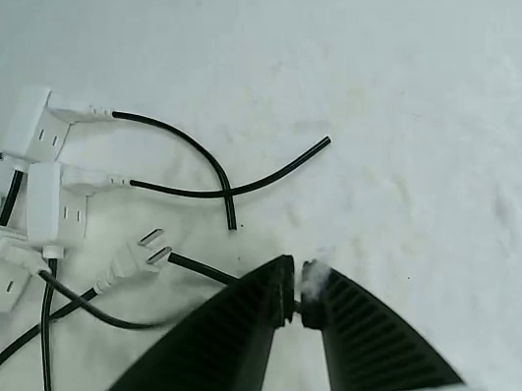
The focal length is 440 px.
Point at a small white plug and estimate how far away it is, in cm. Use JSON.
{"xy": [144, 255], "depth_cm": 25.5}
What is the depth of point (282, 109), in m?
0.252
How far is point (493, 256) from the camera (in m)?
0.202
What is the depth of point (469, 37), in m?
0.229
